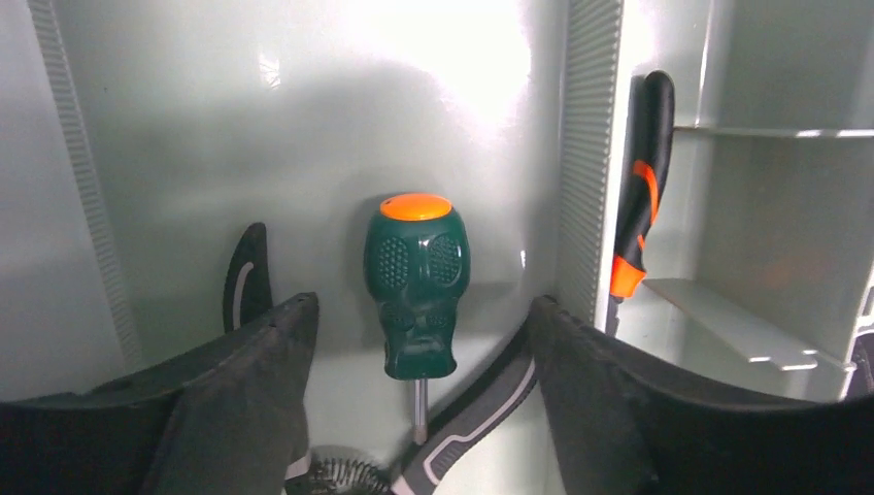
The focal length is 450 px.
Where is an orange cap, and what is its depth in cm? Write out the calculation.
Location: (413, 206)
Opposite edges: (380, 206), (451, 206)
Size in the image = 451 - 380 = 71 px
Physical size ~ 2.1 cm
Distance from the camera = focal length * physical size / size in the image = 450 * 2.1 / 71 = 13.3 cm
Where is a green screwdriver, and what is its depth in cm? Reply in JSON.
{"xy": [416, 250], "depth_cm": 12.9}
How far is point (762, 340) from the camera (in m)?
0.217
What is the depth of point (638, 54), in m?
0.252
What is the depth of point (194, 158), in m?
0.144
